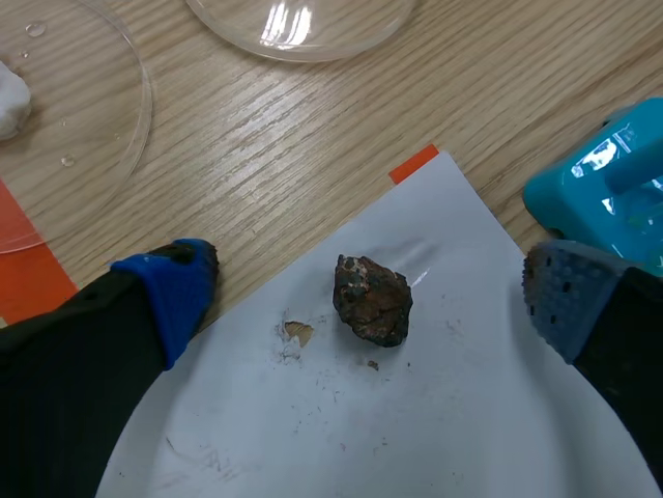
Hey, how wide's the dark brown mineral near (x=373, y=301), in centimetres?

2.1 cm

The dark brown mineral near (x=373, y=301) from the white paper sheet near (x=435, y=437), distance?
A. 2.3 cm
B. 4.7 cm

B

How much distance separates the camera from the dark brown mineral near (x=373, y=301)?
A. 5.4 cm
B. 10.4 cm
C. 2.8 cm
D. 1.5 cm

B

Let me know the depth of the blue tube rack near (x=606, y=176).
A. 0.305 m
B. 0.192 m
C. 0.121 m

C

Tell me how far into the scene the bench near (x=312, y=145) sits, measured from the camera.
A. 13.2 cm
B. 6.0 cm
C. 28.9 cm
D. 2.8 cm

A

